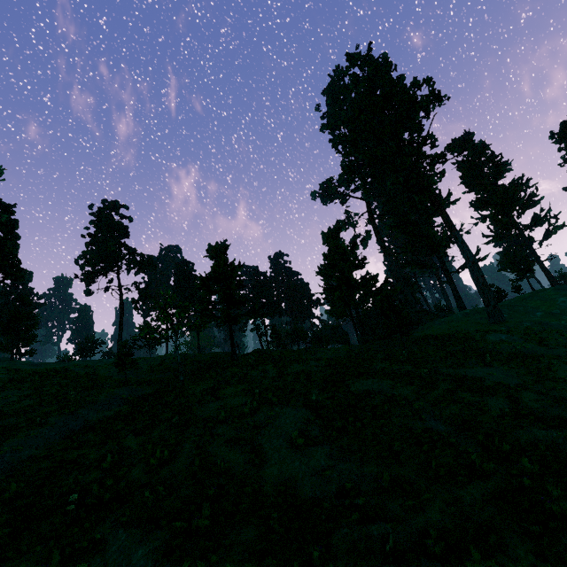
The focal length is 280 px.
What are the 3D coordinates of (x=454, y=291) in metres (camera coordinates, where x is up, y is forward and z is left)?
(-1.50, 56.38, -33.91)

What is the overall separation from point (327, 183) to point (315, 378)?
56.7 metres

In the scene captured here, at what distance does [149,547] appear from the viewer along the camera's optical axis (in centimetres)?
673

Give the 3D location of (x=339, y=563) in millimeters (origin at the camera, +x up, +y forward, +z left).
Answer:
(-5977, 6062, -1203)

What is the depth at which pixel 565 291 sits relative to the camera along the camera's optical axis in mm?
40312

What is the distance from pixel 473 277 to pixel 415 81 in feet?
101

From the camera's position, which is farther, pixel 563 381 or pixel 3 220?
pixel 563 381

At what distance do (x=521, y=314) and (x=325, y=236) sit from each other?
1081 inches

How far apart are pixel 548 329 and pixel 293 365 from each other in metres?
26.6

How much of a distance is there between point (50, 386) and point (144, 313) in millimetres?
52077

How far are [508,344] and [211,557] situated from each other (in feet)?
88.9

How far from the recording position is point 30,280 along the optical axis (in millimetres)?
70250

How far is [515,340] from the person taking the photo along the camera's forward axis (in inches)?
1036

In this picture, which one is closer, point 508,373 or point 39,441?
point 39,441

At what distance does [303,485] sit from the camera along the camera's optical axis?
8492 mm

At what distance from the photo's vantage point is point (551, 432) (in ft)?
32.9

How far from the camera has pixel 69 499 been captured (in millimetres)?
8312

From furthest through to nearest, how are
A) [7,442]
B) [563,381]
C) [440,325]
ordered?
1. [440,325]
2. [563,381]
3. [7,442]

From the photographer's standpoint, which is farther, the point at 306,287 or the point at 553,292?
the point at 306,287

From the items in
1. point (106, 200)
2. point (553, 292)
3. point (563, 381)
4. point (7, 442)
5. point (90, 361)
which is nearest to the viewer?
point (7, 442)

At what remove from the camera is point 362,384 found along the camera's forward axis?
15.5 metres

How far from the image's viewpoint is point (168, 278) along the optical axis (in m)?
78.8

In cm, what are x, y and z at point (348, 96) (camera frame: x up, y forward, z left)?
(4296, 6500, -1493)
